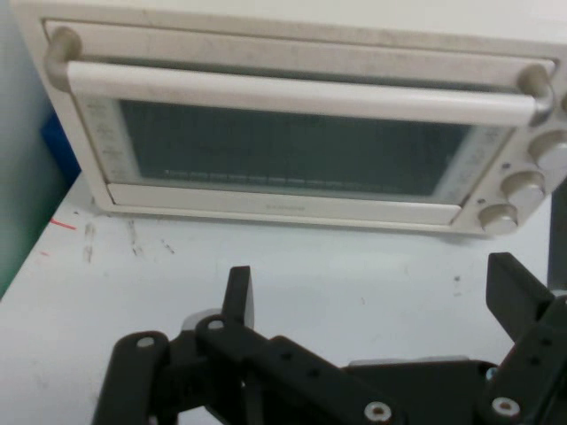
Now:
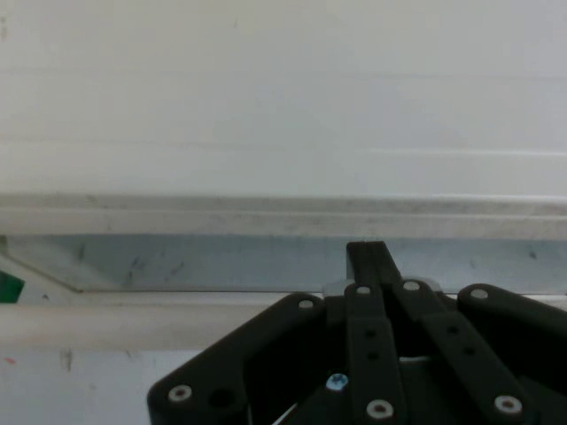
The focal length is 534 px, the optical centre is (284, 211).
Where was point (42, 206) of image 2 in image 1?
[114, 23]
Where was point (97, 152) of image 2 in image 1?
out of view
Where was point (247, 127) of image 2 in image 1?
out of view
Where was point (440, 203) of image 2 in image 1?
[328, 31]
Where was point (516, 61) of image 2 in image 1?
out of view
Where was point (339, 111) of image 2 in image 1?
out of view
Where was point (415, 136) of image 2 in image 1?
out of view
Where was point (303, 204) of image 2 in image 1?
[255, 28]
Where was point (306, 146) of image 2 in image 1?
out of view
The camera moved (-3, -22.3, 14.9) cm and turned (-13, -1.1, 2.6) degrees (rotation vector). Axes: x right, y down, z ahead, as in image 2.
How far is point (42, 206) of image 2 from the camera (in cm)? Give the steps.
In image 1: (114, 23)
Lens distortion: small
With the camera's turn undone = (114, 23) rotated by (13, 1.1, -2.6) degrees = (94, -117)
Parallax in y = -117 - 206 = -323 px
Pixels from centre = -117 - 211 = -328 px
Depth = (focal length * move down - pixels from centre * move ahead) / parallax = (534 * (-22.3) - (-328) * 14.9) / (-323) = (-11908.2 - (-4887.2)) / (-323) = -7021 / (-323) = 21.7 cm
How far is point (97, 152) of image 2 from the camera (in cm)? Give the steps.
In image 1: out of view, so can't triangulate
Depth by eye ~ 21.4 cm
